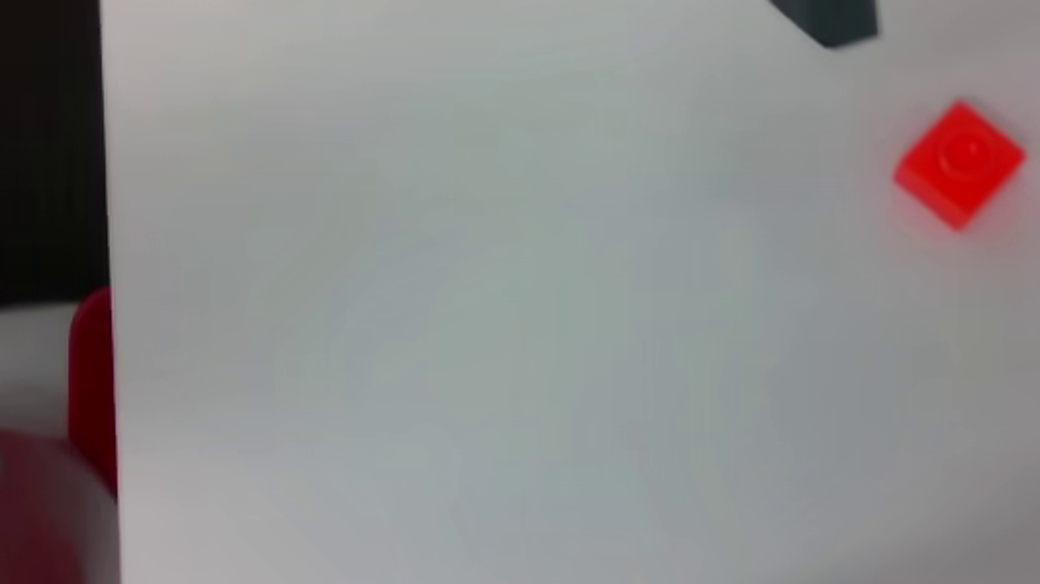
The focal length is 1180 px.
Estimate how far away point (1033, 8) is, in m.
0.224
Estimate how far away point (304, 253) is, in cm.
24.5
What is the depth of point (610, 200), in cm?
23.4
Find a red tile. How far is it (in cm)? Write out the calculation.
Position in the image: (956, 163)
Opposite edges: (924, 134), (994, 197)
Size in pixels = √((994 - 924)² + (197 - 134)²) = 94 px
Actual size ≈ 1.7 cm
Depth = focal length · actual size / size in pixels = 1180 · 1.7 / 94 = 21.3 cm
